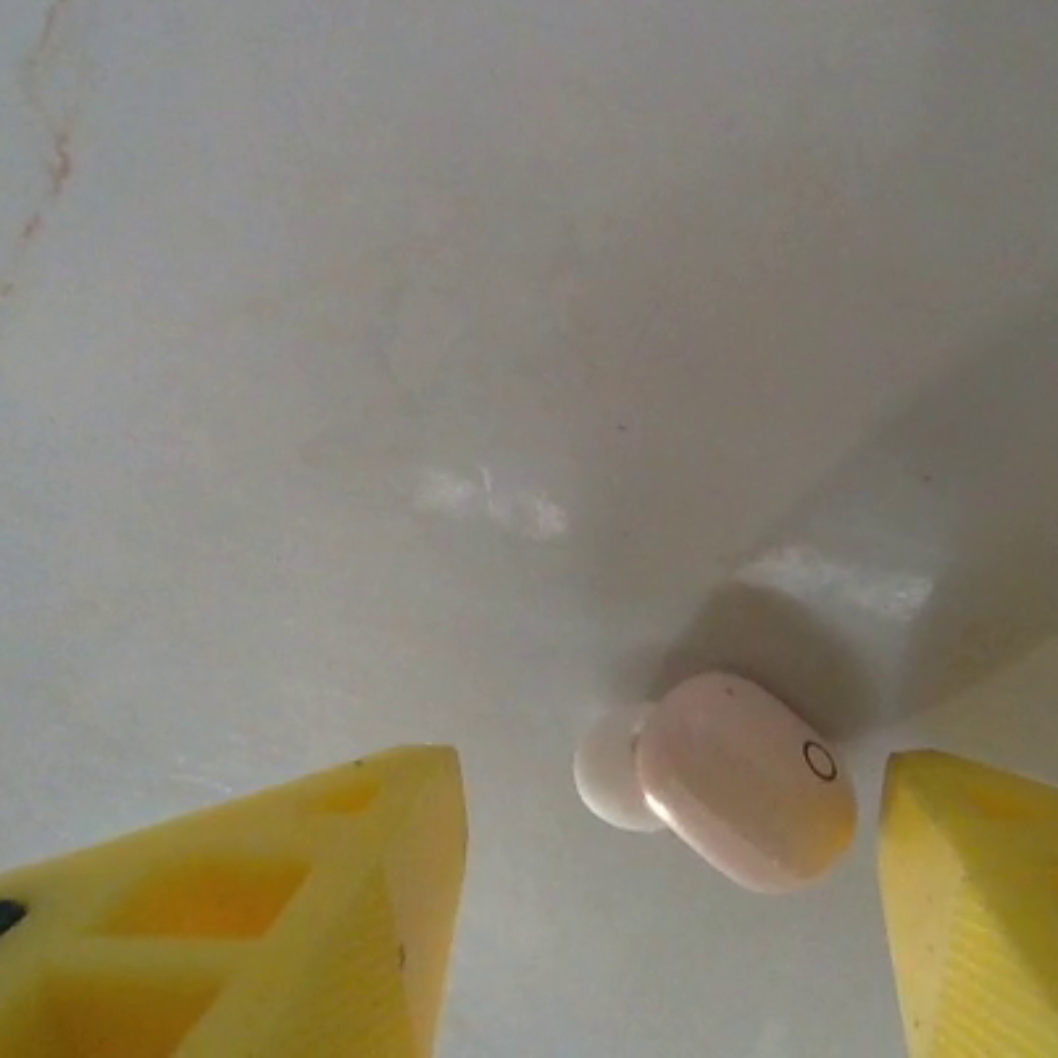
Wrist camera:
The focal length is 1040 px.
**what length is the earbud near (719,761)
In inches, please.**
1.1 in, roughly.

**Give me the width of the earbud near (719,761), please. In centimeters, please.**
Probably around 1.6 cm.

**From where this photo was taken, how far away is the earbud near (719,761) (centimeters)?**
9.5 cm from the camera.

